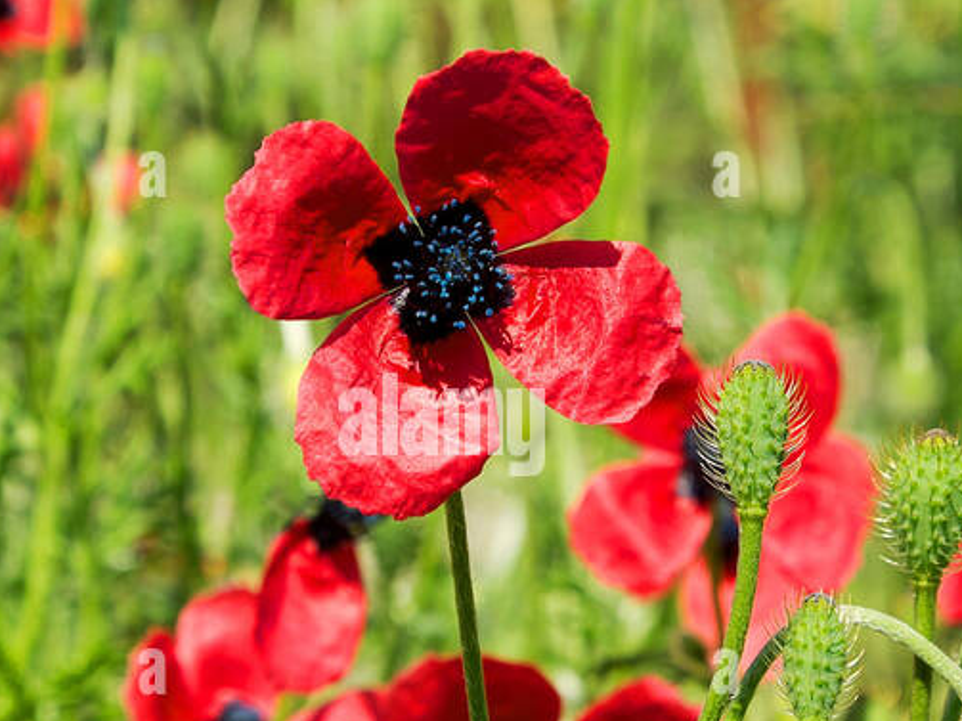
What gripper opening do I need for the red poppy flower at (450, 282) (mm)? Roughly is fine. Digits only.
45
Give the depth of the red poppy flower at (450, 282) relative to the camera. (in mm) Roughly is fine. Digits only.
334
